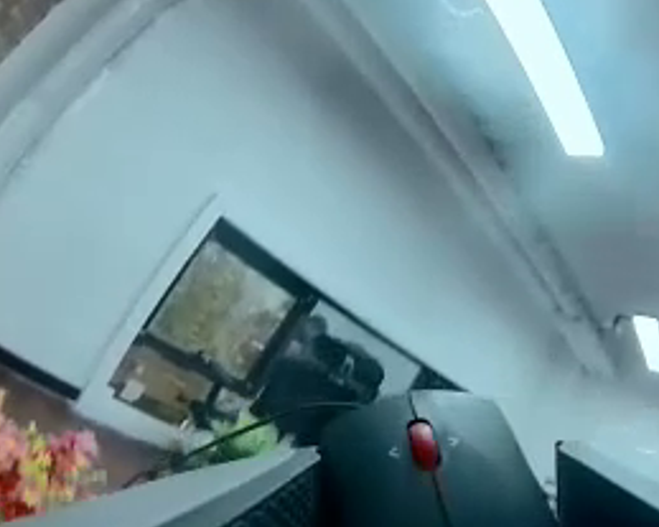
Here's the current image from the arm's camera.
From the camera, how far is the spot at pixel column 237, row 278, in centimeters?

251.6 centimeters.

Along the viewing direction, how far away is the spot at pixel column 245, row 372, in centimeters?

264.1 centimeters.

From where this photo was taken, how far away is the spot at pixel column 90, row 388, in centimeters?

210.0 centimeters.

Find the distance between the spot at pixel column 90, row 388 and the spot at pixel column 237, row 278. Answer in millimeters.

1081 millimeters.

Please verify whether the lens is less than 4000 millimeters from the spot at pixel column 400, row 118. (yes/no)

Yes.

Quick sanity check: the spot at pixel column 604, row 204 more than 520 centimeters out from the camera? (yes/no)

No.

